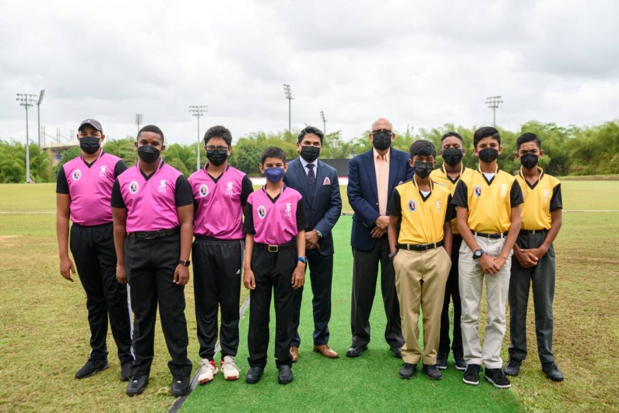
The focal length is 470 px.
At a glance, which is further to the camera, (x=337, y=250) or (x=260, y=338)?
(x=337, y=250)

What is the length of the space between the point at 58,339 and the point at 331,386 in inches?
126

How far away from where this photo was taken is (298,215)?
4.19m

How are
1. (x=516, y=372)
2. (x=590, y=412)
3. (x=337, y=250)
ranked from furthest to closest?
(x=337, y=250) > (x=516, y=372) > (x=590, y=412)

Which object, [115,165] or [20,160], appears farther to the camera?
[20,160]

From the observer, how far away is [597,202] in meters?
24.0

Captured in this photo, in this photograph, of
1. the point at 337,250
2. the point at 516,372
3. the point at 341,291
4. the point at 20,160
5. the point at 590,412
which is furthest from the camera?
the point at 20,160

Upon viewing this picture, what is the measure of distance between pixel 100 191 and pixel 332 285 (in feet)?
14.8

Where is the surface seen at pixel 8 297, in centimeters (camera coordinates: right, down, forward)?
(-442, 135, 689)

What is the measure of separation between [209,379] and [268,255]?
3.87 ft

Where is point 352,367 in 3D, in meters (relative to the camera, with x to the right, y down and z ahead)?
(0.40, 1.50, 4.36)

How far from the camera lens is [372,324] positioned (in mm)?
5652

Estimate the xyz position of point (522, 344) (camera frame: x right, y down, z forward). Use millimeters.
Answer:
(1912, 1239, 4203)

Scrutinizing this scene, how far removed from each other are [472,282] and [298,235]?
5.15 ft

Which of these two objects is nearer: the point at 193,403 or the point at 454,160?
the point at 193,403

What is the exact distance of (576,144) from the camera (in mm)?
61375

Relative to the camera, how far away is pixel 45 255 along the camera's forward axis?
1048cm

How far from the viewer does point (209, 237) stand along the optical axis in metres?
4.14

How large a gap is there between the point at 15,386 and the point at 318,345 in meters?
2.71

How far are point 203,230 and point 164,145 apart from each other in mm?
853

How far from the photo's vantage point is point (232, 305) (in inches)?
167

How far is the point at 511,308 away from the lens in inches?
170

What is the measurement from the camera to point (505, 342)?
5035 mm
